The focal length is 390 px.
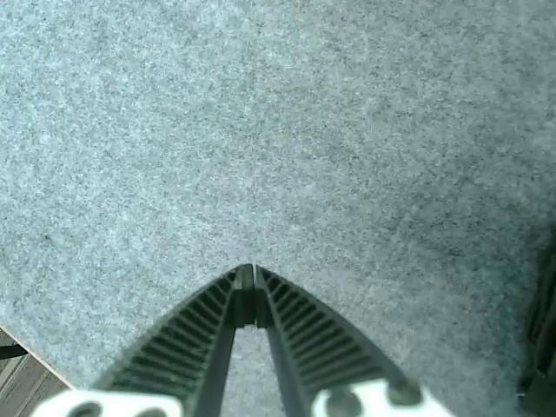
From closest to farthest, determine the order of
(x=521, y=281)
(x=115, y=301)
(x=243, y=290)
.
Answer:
(x=243, y=290)
(x=521, y=281)
(x=115, y=301)

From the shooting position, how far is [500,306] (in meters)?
0.267

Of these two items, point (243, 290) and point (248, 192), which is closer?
point (243, 290)

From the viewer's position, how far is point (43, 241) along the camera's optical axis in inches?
12.13

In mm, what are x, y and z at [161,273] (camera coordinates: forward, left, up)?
(297, 87, -48)

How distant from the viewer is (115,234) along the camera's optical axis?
303mm

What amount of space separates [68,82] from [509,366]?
0.389 meters

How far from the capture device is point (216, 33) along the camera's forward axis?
0.306 meters

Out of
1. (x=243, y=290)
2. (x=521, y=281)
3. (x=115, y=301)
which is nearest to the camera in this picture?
(x=243, y=290)

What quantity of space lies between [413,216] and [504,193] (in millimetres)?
62

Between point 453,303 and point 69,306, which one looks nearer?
point 453,303

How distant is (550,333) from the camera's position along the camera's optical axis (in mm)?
252

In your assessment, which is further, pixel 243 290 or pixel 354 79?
pixel 354 79

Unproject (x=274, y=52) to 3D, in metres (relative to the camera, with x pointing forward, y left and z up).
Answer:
(0.299, 0.001, 0.119)

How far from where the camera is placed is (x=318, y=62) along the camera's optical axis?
11.61 inches

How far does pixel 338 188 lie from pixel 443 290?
101 millimetres

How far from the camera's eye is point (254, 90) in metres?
0.300

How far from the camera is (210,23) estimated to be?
0.308 meters

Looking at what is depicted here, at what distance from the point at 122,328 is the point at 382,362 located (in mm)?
258

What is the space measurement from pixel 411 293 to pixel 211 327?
0.677 ft

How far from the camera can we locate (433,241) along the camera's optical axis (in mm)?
275

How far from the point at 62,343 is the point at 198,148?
18.1 cm

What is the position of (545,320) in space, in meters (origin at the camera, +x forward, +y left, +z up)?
(0.257, -0.176, -0.073)
